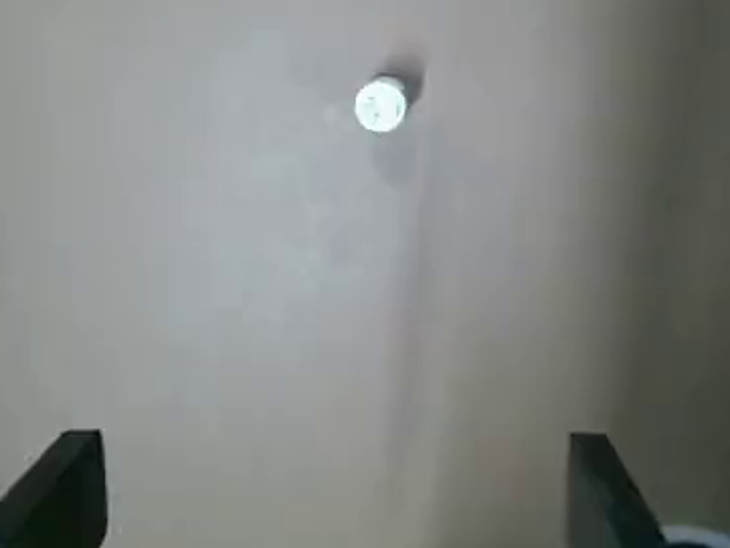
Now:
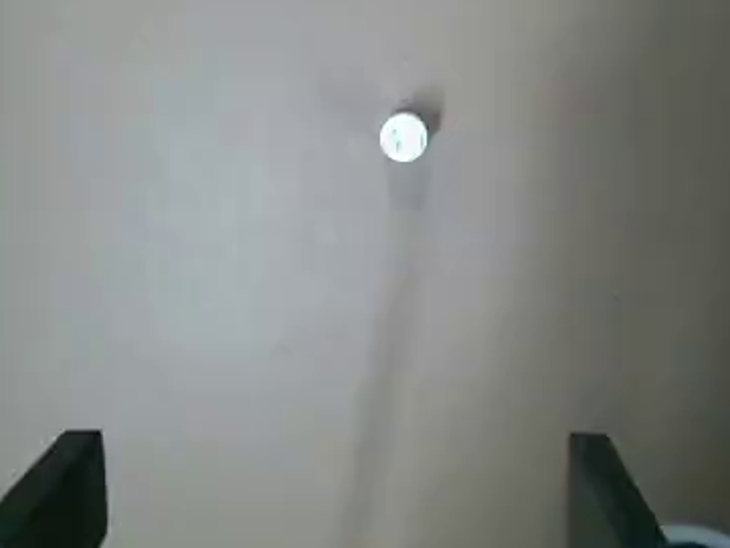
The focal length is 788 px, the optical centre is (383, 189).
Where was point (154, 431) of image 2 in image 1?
[168, 419]
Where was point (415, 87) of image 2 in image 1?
[389, 56]
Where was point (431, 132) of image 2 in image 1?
[411, 100]
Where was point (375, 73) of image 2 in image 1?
[348, 41]
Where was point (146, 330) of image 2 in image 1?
[148, 321]
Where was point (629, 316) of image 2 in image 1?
[641, 274]
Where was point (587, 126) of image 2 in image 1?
[580, 77]
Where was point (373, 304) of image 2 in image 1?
[370, 280]
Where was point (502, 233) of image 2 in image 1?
[498, 198]
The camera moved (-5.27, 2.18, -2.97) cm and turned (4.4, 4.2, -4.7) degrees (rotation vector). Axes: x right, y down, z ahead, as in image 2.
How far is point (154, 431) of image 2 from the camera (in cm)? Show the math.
In image 1: (168, 419)
Lens distortion: small
Corrected for the turn = (168, 419) rotated by (-4.4, -4.2, 4.7) degrees = (76, 471)
Parallax in x = 76 − 154 = -78 px
Pixels from centre = 76 − 383 = -307 px
Depth = (focal length × move right − pixels from centre × move ahead) ÷ parallax = (788 × (-5.27) − (-307) × (-2.97)) ÷ (-78) = (-4152.76 − 911.79) ÷ (-78) = -5064.55 ÷ (-78) = 64.9 cm
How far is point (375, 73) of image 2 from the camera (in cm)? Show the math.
In image 1: (348, 41)
Lens distortion: small
Corrected for the turn = (348, 41) rotated by (-4.4, -4.2, 4.7) degrees = (300, 98)
Parallax in x = 300 − 375 = -75 px
Pixels from centre = 300 − 383 = -83 px
Depth = (focal length × move right − pixels from centre × move ahead) ÷ parallax = (788 × (-5.27) − (-83) × (-2.97)) ÷ (-75) = (-4152.76 − 246.51) ÷ (-75) = -4399.27 ÷ (-75) = 58.7 cm
